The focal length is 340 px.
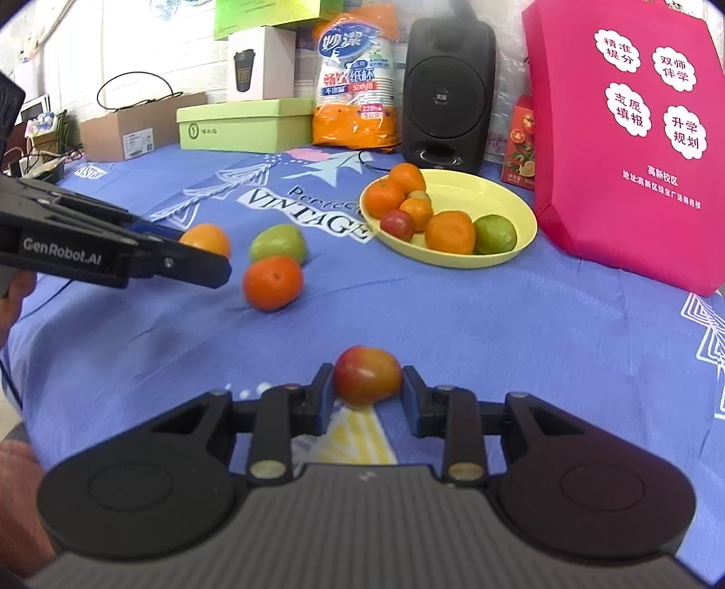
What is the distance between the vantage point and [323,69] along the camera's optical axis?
48.3 centimetres

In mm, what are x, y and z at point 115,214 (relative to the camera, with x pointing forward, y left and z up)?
(165, 158, 50)

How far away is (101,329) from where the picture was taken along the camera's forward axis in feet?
0.666

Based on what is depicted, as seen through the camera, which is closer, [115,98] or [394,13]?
[394,13]

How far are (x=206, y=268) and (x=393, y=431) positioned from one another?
127 mm

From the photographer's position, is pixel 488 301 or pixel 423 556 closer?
pixel 423 556

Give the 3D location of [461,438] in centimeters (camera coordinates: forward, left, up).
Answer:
(6.9, -2.1, -3.3)

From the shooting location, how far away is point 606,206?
0.896 ft

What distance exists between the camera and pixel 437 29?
1.142 feet

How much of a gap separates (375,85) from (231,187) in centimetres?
28.8

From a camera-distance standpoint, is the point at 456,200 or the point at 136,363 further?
the point at 456,200

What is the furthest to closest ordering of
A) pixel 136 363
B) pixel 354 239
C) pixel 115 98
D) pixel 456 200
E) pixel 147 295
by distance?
pixel 115 98 > pixel 456 200 > pixel 354 239 > pixel 147 295 > pixel 136 363

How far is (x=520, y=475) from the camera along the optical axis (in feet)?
0.172

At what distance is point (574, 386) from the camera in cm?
18.1

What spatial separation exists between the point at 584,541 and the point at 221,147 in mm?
695

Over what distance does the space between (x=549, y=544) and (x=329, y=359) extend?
0.173 m

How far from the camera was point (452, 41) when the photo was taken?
0.349 metres

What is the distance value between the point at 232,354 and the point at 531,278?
24.7cm

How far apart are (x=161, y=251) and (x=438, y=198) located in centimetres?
32.3

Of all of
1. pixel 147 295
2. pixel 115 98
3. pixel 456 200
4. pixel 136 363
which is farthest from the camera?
pixel 115 98

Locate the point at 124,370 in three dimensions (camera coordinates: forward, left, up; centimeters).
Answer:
(17.8, 16.1, -5.0)

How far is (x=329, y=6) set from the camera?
0.418 m

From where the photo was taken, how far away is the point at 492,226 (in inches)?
10.85
